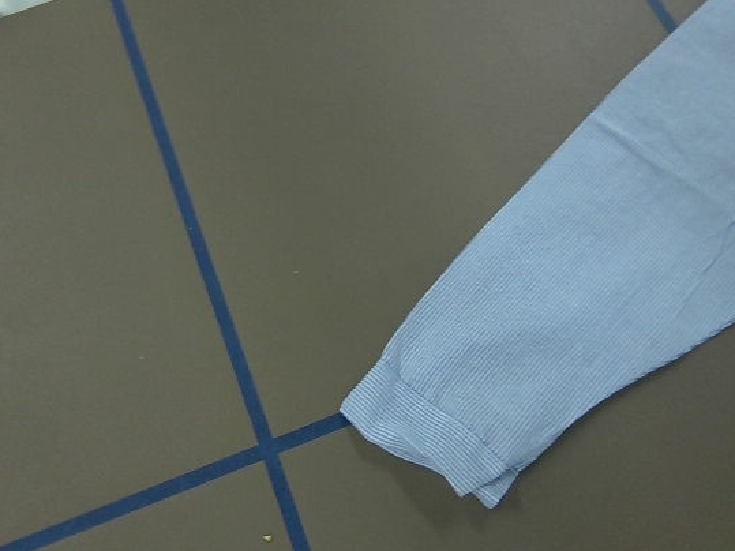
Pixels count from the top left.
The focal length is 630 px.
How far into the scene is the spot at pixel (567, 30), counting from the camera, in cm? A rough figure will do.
47 cm.
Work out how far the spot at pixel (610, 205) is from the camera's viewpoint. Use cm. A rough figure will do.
43 cm.
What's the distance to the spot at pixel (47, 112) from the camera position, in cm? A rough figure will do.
48 cm.
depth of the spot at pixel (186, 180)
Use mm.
460 mm.
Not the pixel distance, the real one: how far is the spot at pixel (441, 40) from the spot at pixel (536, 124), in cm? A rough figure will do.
10 cm.
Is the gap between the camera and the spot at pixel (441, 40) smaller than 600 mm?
Yep.
